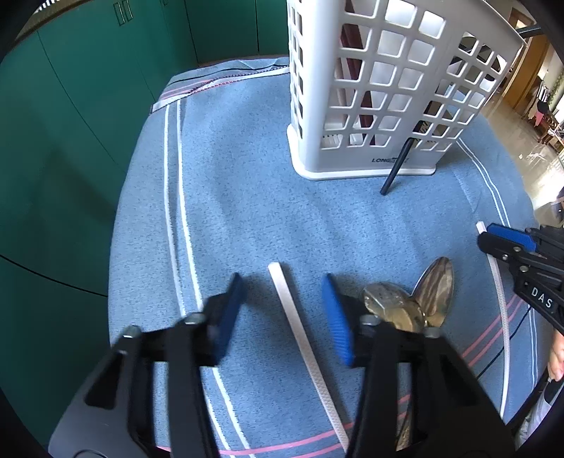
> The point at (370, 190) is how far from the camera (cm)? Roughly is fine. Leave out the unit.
16
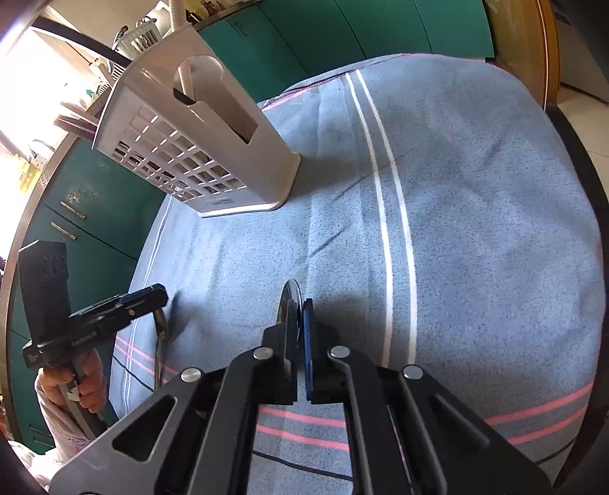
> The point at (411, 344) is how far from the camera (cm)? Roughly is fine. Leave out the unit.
10
